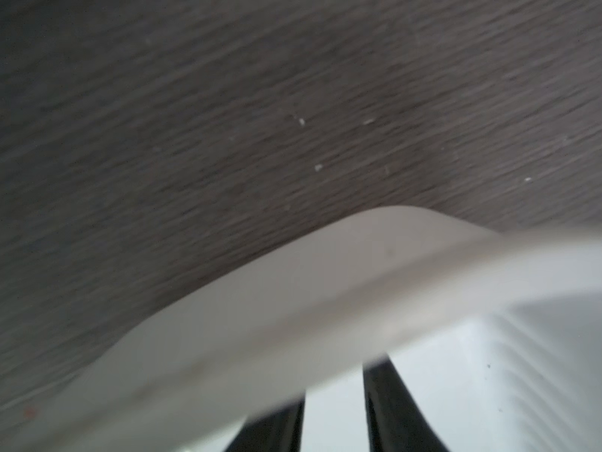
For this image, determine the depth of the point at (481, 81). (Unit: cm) 7.2 centimetres
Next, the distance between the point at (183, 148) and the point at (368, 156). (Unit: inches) 2.2 inches
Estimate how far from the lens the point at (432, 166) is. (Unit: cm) 8.0 centimetres
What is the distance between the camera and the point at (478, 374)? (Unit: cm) 9.9 centimetres
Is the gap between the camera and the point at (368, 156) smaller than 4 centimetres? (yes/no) No
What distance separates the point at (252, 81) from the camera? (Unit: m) 0.074 metres
